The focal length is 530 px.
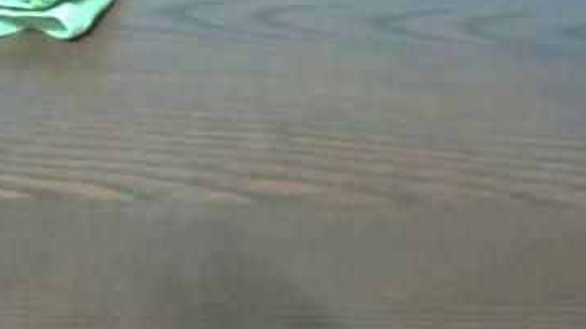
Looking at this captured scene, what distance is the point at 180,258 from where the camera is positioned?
11.12 inches

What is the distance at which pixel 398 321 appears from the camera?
268 mm

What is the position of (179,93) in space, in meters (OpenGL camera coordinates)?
(-0.087, 0.054, -0.402)

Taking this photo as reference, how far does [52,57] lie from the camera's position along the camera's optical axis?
42.1 cm

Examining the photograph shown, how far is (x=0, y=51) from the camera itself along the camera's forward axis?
0.421 meters

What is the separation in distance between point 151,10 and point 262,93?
0.165 meters

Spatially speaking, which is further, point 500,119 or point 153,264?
point 500,119

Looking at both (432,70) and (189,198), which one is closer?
(189,198)

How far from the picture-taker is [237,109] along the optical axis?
393 millimetres

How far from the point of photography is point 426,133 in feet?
1.303

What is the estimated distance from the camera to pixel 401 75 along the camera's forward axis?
0.457m

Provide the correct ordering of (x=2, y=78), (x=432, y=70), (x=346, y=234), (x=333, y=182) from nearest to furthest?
(x=346, y=234), (x=333, y=182), (x=2, y=78), (x=432, y=70)

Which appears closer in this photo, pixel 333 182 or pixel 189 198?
pixel 189 198

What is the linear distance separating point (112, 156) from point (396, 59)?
0.862 feet

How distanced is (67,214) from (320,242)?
148mm

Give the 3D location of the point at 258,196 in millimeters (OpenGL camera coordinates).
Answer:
(-22, -20, -326)

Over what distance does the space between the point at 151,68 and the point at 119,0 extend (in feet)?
0.428

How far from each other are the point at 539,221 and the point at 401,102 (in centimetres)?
13.8

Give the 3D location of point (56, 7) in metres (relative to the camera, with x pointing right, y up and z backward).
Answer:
(-0.197, 0.130, -0.433)

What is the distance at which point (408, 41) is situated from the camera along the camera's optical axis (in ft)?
1.656

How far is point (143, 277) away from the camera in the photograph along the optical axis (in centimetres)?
27.0

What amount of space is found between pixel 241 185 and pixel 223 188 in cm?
1.2

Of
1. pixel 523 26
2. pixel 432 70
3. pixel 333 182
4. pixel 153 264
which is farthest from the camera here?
pixel 523 26
